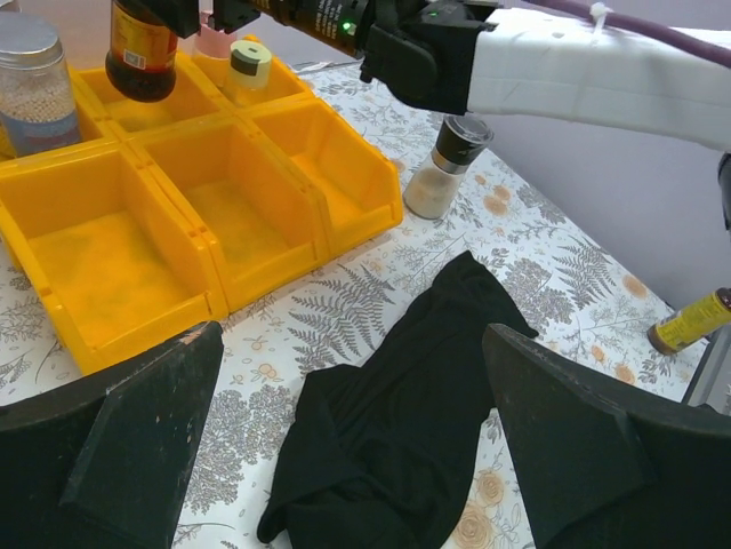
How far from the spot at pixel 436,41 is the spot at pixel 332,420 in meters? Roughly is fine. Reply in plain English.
~0.29 m
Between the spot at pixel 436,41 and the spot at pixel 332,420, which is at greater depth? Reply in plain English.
the spot at pixel 332,420
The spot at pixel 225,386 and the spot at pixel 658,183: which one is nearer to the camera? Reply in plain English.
It's the spot at pixel 225,386.
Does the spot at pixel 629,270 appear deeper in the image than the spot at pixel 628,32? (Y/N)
Y
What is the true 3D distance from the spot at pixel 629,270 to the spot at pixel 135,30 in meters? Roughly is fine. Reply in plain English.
roughly 0.75 m
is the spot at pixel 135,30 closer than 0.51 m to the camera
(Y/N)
Y
